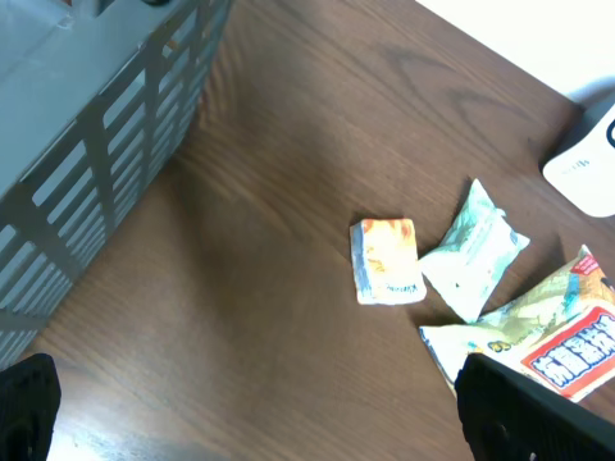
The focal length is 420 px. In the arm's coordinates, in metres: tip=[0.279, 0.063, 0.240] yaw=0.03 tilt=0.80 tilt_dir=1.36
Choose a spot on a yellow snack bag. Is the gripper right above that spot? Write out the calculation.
Yellow snack bag: at (563, 333)
Where the gripper would land: (176, 370)
Error right in the image ≈ 0.305 m
Error up in the image ≈ 0.030 m
Image right, in the arm's axes = (cos(yaw), sin(yaw)) = (cos(0.03), sin(0.03)) = (1.000, 0.030)
Image up, in the arm's axes = (-sin(yaw), cos(yaw)) = (-0.030, 1.000)
Move = error right × image right + error up × image up = 0.305 × (1.000, 0.030) + 0.030 × (-0.030, 1.000) = (0.304, 0.039) m
Goal = tip + move = (0.279, 0.063) + (0.304, 0.039) = (0.583, 0.102) m
Distance to move = √(0.304² + 0.039²) = 0.306 m
Lined up (within 0.02 m)? 0.306 ≥ 0.02, so no
